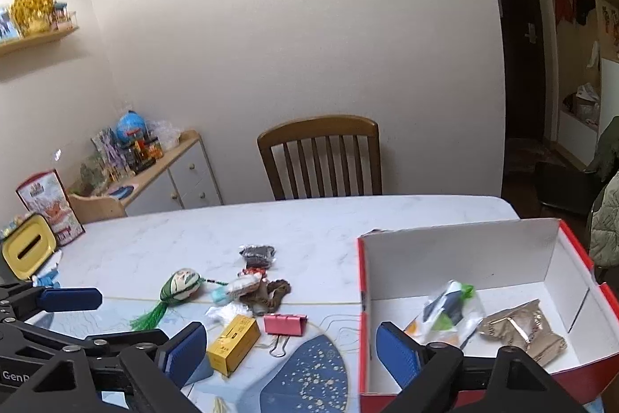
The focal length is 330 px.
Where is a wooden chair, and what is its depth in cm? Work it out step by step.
Position in the image: (322, 156)
Edges: (261, 160), (380, 153)
Size in the image = √((380 − 261)² + (160 − 153)²) = 119 px
Physical size ≈ 44.2 cm
Depth = focal length × physical size ÷ size in the image = 330 × 44.2 ÷ 119 = 122.6 cm
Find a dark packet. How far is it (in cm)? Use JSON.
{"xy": [257, 256], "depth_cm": 54.8}
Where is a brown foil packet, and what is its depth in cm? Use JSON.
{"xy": [522, 329], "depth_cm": 29.5}
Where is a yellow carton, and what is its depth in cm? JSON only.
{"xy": [235, 343], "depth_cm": 39.8}
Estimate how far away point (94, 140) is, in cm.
108.9
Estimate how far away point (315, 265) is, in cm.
53.3
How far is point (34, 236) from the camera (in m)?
0.73
